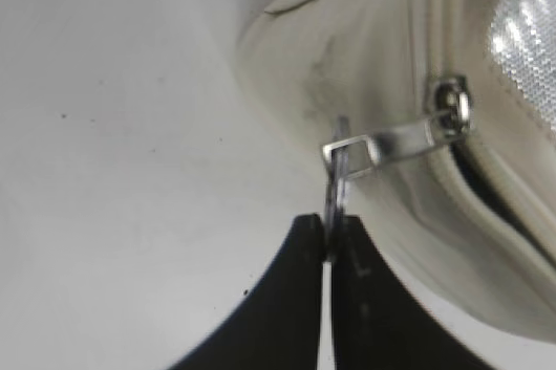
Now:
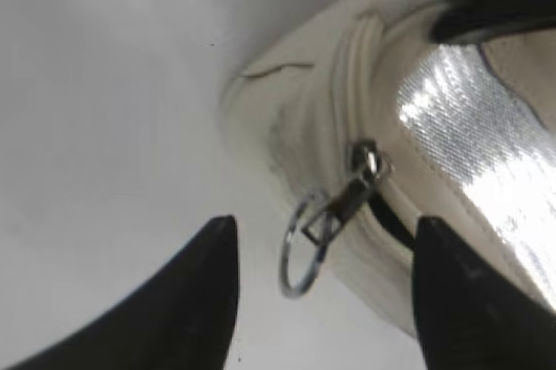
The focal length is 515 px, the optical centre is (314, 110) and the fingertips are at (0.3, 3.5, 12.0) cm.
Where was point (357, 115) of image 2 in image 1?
[444, 41]
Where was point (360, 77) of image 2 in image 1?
out of view
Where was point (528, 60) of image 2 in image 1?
out of view
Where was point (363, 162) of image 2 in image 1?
[449, 106]
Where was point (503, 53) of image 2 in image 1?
out of view
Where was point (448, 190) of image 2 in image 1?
[548, 143]
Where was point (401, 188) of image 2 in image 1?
[491, 142]
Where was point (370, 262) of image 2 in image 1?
[443, 235]
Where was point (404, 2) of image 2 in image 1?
out of view
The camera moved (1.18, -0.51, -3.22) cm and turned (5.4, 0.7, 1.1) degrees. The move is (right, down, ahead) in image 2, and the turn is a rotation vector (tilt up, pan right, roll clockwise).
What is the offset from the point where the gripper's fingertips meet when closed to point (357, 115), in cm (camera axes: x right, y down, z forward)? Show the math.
In image 1: (444, 41)
Lens distortion: small
Corrected for the turn = (444, 41) rotated by (-5.4, -0.7, -1.1) degrees = (435, 88)
Parallax in x = 435 - 357 = 78 px
Pixels from centre = 435 - 314 = 121 px
Depth = (focal length * move right - pixels from centre * move ahead) / parallax = (515 * 1.18 - 121 * (-3.22)) / 78 = (607.7 - (-389.62)) / 78 = 997.32 / 78 = 12.8 cm
Right of the camera = (x - centre x) * depth / focal length = (357 - 314) * 12.8 / 515 = 1.1 cm
Down from the camera = (y - centre y) * depth / focal length = (115 - 110) * 12.8 / 515 = 0.1 cm
Offset = (right, down, depth) - fingertips = (1.1, 0.1, 12.8) - (0.3, 3.5, 12.0) = (0.8, -3.4, 0.8) cm
Between the fingers? no
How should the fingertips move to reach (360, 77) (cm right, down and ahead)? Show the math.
In image 1: out of view, so can't triangulate
Estimated depth ≈ 12.9 cm
Right of the camera = (x - centre x) * depth / focal length = (360 - 314) * 12.9 / 515 = 1.2 cm
Down from the camera = (y - centre y) * depth / focal length = (77 - 110) * 12.9 / 515 = -0.8 cm
Offset = (right, down, depth) - fingertips = (1.2, -0.8, 12.9) - (0.3, 3.5, 12.0) = (0.9, -4.3, 0.9) cm
Between the fingers? no
